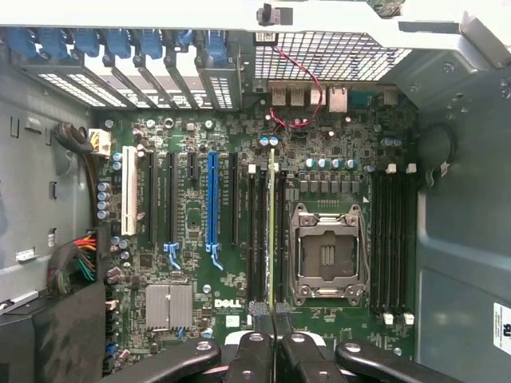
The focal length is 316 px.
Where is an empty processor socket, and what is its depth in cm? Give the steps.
Pixel: (326, 254)
Edges: (328, 213), (328, 298)
Apparent size = 298 - 213 = 85 px
Real size: about 8.5 cm
Distance from the camera = focal length * real size / apparent size = 316 * 8.5 / 85 = 31.6 cm
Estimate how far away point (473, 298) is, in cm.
24.1
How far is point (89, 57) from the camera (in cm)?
20.4
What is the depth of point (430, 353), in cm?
29.7
